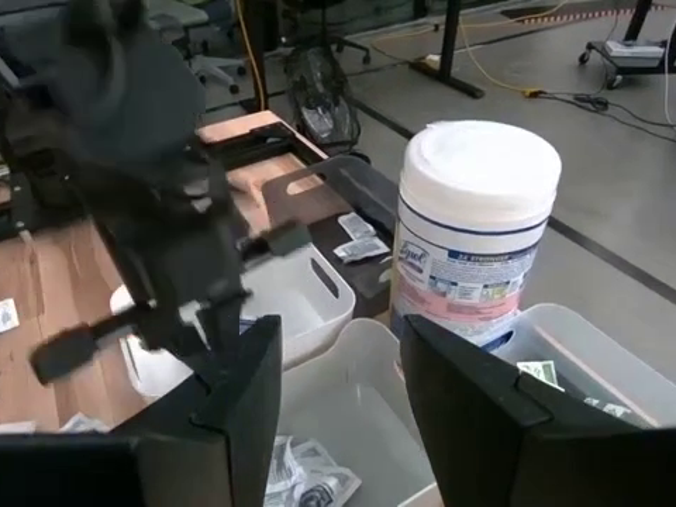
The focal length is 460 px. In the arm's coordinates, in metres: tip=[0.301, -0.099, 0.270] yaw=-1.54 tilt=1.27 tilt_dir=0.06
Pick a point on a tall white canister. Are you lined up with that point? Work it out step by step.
Tall white canister: pixel (473, 224)
Where the gripper would land if lowered vertically: below the image
Offset right in the image ≈ 0.090 m
Offset up in the image ≈ 0.170 m
Image right, in the arm's axes = (cos(yaw), sin(yaw)) = (cos(-1.54), sin(-1.54)) = (0.031, -1.000)
Image up, in the arm's axes = (-sin(yaw), cos(yaw)) = (1.000, 0.031)
Move = offset right · image right + offset up · image up = 0.090 · (0.031, -1.000) + 0.170 · (1.000, 0.031) = (0.173, -0.085) m
Target = tip + move = (0.301, -0.099) + (0.173, -0.085) = (0.474, -0.184) m
Length of the move = √(0.173² + (-0.085)²) = 0.193 m
Lined up (within 0.02 m)? 0.193 ≥ 0.02, so no
